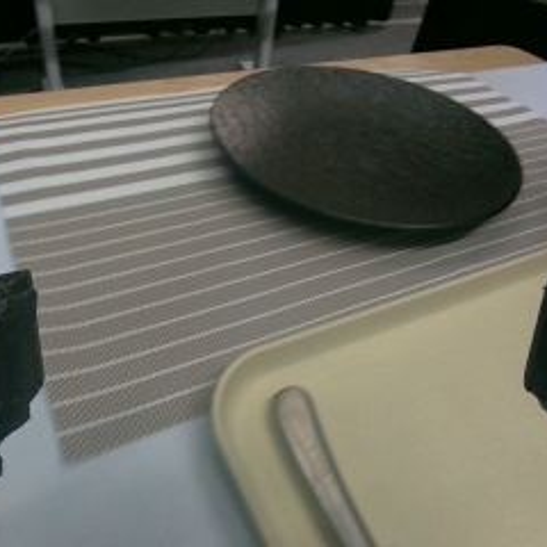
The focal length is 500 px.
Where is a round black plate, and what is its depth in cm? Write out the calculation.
Location: (352, 142)
Edges: (210, 117), (521, 179)
Size in pixels = √((521 − 210)² + (179 − 117)²) = 317 px
Actual size ≈ 20.3 cm
Depth = focal length × actual size / size in pixels = 500 × 20.3 / 317 = 32.0 cm
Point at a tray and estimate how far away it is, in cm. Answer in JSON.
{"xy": [456, 459], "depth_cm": 19.2}
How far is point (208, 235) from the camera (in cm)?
27.5
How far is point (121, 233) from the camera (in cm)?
27.0
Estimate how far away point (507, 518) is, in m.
0.178
